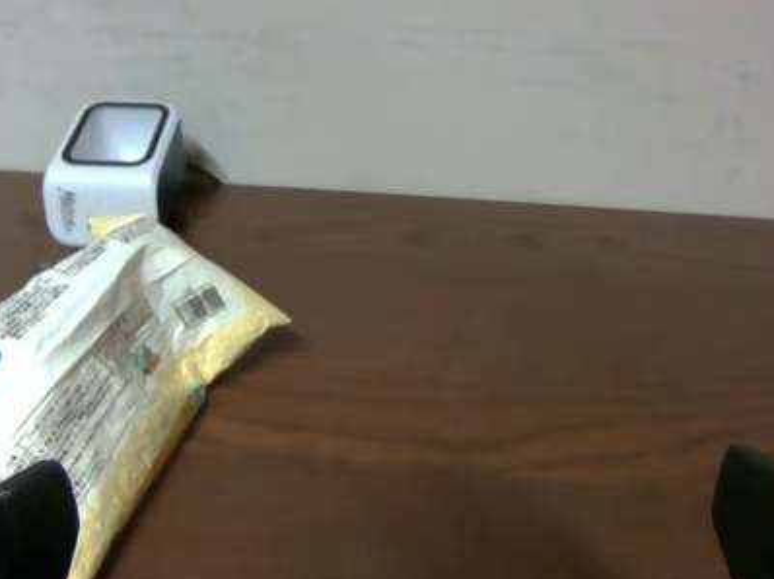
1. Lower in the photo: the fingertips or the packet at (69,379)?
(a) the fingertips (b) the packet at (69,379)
(a)
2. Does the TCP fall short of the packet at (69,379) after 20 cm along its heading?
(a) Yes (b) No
(b)
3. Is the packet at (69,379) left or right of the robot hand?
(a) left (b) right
(a)
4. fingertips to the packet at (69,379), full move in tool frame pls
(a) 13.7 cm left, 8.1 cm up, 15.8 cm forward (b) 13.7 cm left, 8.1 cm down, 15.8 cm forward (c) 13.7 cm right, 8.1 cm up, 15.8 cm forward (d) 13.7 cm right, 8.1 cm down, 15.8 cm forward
(b)
